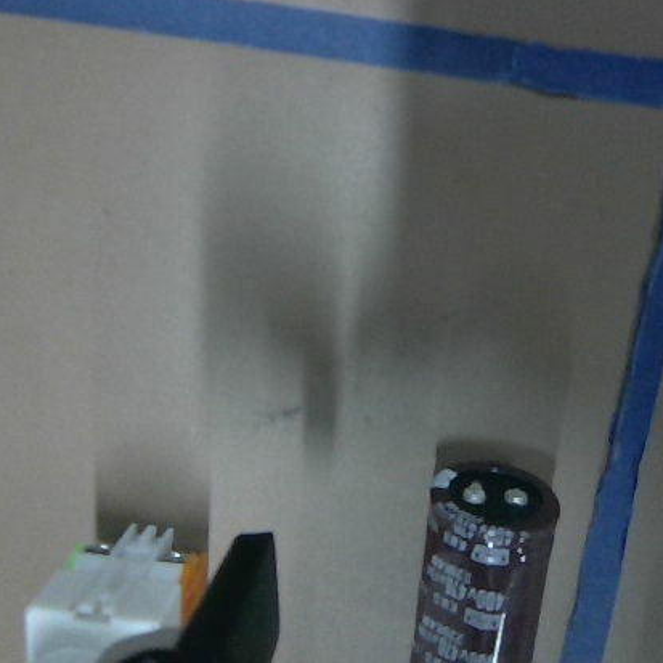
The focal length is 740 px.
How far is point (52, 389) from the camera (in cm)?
18.7
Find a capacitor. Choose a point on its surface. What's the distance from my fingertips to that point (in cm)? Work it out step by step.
Where the fingertips would meet: pixel (496, 547), depth: about 16.0 cm
Capacitor: pixel (493, 514), depth: about 16.8 cm
Ahead = object depth - fingertip depth = 16.8 - 16.0 = 0.8 cm
Right of the fingertips: about 0.0 cm
Down from the fingertips: about -0.5 cm
Straight-line distance = sqrt(ahead^2 + right^2 + down^2) = sqrt(0.8^2 + 0.0^2 + (-0.5)^2) = 0.9 cm
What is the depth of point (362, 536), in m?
0.20
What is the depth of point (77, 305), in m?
0.18
